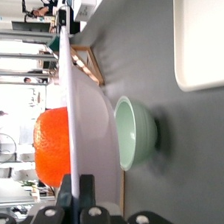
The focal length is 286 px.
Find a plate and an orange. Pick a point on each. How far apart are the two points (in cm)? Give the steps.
Plate: pixel (102, 131), depth ≈ 17.2 cm
Orange: pixel (53, 146), depth ≈ 19.6 cm
Offset in the image plane ≈ 3.5 cm
Depth offset = 19.6 - 17.2 = 2.4 cm
Straight-line distance = √(offset in the image plane² + depth offset²) = √(3.5² + 2.4²) = 4.2 cm
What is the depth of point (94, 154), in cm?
16.3
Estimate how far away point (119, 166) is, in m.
0.17
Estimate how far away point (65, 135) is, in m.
0.20
